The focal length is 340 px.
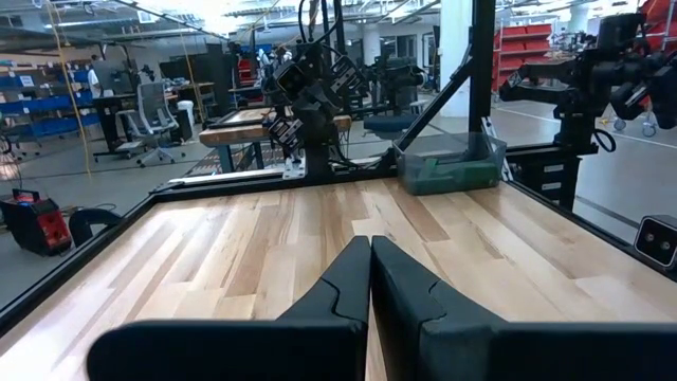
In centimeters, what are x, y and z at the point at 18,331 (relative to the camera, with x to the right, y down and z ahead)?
(-35.7, 15.3, 37.7)

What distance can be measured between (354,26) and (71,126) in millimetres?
4047

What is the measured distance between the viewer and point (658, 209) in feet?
7.650

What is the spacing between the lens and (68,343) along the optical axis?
0.352 meters

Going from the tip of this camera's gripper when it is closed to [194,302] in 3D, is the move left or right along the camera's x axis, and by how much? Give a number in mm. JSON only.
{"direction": "left", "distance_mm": 182}

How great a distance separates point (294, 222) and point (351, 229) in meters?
0.106

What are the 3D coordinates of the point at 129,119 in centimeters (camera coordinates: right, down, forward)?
(-283.6, -100.2, 457.0)

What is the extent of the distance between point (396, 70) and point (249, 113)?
1000 millimetres

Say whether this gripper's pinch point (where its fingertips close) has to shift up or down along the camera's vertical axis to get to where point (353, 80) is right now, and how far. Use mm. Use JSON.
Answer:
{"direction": "up", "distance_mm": 245}

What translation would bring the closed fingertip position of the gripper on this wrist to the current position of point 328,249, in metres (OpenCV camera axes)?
(-0.027, 0.060, 0.380)

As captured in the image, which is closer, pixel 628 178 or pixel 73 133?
pixel 628 178

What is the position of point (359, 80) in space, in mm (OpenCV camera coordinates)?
(37, -228, 694)

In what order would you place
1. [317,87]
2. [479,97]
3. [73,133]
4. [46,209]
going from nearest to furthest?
[317,87] → [479,97] → [46,209] → [73,133]

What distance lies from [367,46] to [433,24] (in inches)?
36.90

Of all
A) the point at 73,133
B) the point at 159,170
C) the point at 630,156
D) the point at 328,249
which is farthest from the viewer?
the point at 73,133

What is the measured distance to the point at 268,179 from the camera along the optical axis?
78.4 cm

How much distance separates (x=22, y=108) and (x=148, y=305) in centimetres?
552.8

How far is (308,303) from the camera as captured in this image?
0.211ft

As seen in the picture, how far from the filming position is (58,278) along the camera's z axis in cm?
46.2

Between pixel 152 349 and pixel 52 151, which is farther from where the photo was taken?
pixel 52 151

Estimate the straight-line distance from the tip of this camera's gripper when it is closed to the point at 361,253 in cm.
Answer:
2.0

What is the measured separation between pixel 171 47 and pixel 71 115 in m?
1.645

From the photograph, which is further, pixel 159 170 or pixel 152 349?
pixel 159 170

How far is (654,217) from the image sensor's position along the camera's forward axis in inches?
14.94

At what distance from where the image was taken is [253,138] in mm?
1758

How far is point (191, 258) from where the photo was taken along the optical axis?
49.9 centimetres

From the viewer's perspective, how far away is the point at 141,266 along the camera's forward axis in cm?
49.2
